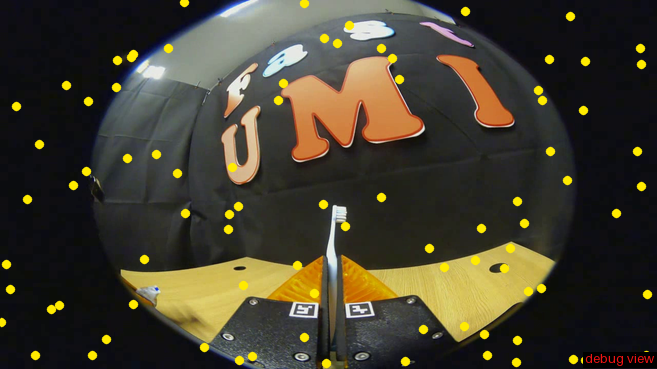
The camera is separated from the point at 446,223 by 329 mm.
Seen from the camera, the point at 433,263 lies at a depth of 352 mm.
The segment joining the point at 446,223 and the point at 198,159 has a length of 1099 mm.
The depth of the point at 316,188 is 463 mm.
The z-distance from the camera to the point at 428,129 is 312 mm.
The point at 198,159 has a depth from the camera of 674 mm.
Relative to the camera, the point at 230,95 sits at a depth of 592 mm.
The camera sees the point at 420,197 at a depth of 350 mm.
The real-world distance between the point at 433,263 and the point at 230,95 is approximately 1143 mm.
